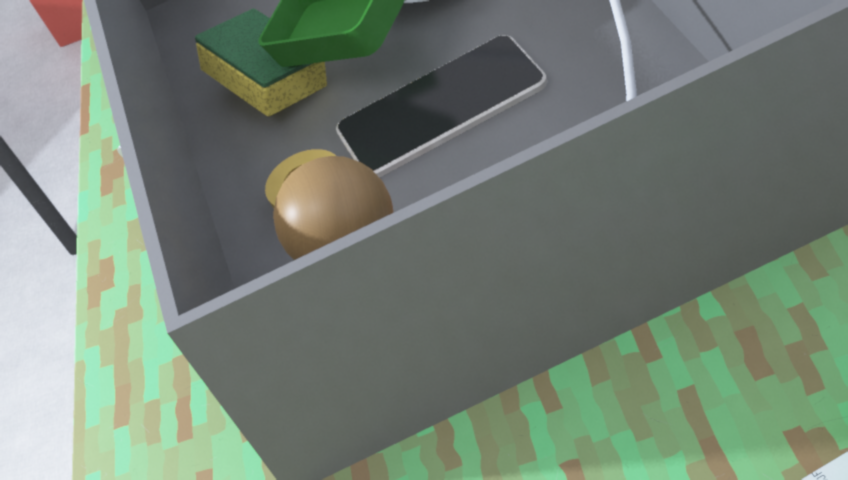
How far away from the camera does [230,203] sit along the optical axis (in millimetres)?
936

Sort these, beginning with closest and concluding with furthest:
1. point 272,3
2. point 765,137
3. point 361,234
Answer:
point 361,234
point 765,137
point 272,3

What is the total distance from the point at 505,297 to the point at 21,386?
132.8 centimetres

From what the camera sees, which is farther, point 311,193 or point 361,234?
point 311,193

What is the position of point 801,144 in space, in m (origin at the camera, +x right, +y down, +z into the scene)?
(0.217, -0.055, 0.690)

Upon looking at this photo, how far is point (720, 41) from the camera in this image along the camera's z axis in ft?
2.747

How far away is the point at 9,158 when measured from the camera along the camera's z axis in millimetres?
1838

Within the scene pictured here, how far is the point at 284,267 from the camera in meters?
0.629

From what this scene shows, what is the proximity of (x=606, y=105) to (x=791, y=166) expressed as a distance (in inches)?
8.19

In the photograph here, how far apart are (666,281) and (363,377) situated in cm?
19.3

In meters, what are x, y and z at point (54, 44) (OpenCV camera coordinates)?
(-0.753, -0.399, 2.452)

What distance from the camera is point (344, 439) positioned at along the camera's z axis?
72.6cm

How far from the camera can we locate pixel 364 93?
0.976 m

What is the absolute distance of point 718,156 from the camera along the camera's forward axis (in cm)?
67.4

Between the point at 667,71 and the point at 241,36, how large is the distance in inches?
13.78

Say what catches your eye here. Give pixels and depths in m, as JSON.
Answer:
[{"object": "sponge", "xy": [254, 66], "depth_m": 0.961}]

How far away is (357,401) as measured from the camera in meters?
0.707

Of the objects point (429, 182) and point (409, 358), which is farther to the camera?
point (429, 182)
